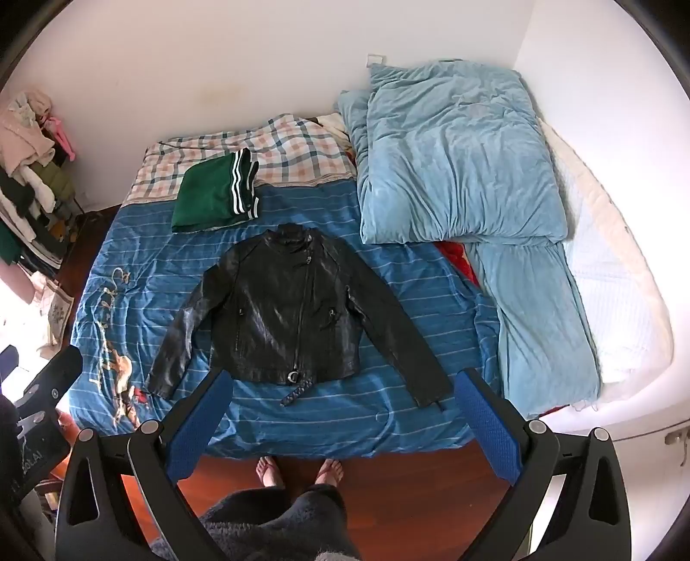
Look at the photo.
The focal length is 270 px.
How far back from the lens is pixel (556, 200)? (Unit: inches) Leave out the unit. 30.6
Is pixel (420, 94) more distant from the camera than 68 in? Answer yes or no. No
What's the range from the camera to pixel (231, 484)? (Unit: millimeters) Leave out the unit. 994
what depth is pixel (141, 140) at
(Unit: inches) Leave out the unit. 45.0
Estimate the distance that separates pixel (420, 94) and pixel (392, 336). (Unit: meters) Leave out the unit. 1.189
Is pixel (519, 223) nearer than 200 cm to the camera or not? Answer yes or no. Yes
